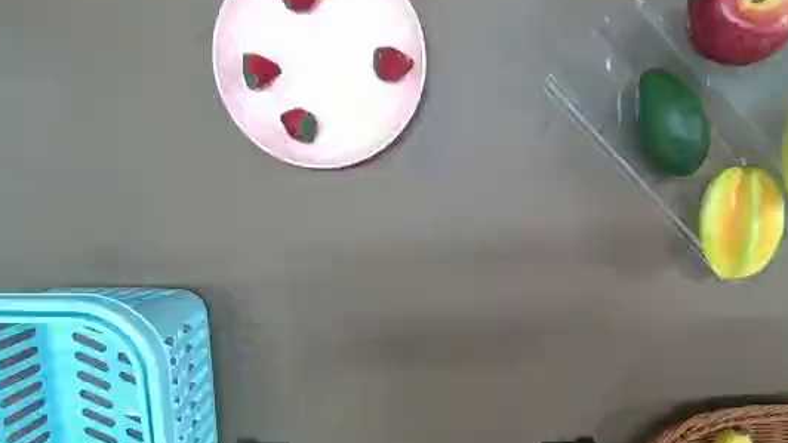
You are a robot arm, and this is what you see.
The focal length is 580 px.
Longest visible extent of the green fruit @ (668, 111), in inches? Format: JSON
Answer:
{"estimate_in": 3.4}
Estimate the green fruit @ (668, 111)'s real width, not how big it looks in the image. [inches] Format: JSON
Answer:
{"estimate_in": 2.3}
